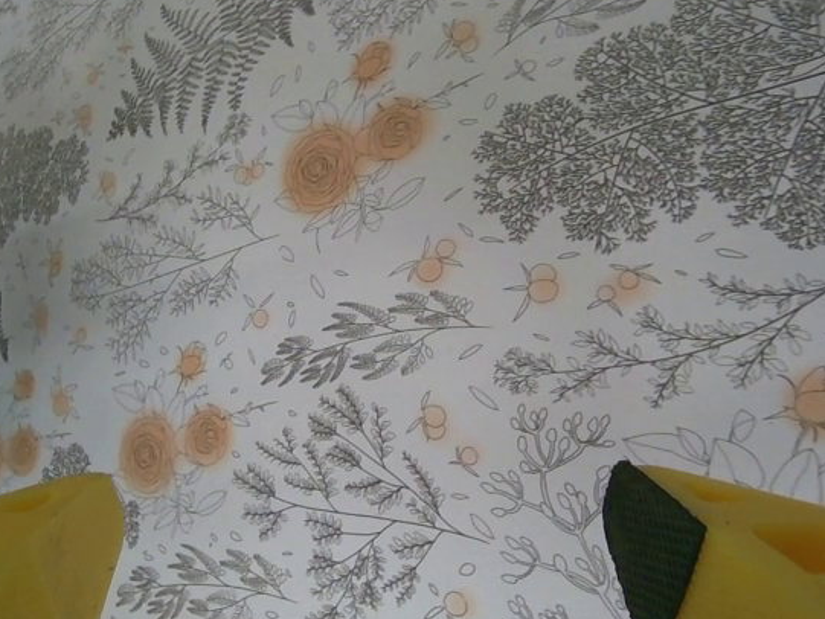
Is the gap between the fingertips and the peach rose seen at (319,171) smaller than 12 centimetres? (Y/N)

N.

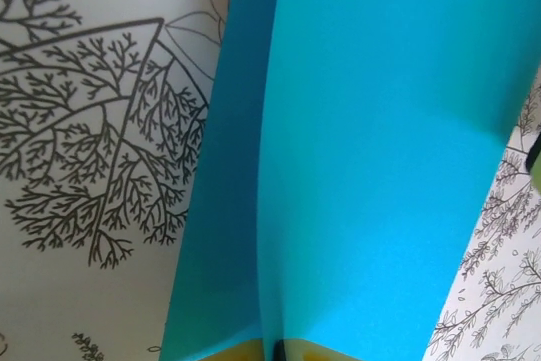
Is the gap between the fingertips and the creased teal-blue paper sheet seen at (400,74) smaller than 20 centimetres? (Y/N)

Y.

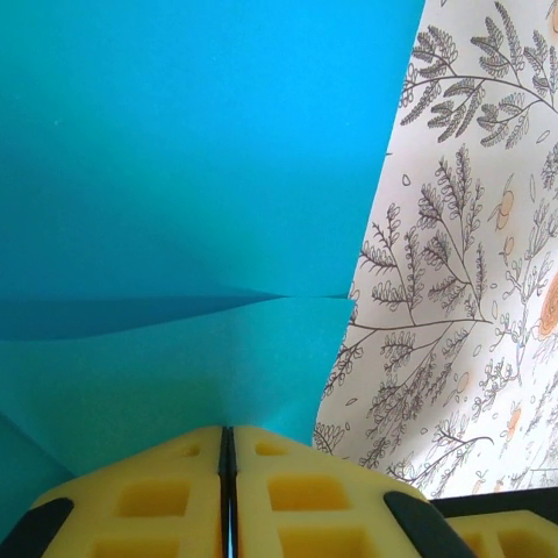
Is the gap between the fingertips and the creased teal-blue paper sheet seen at (107,200) smaller than 3 centimetres? (Y/N)

N.

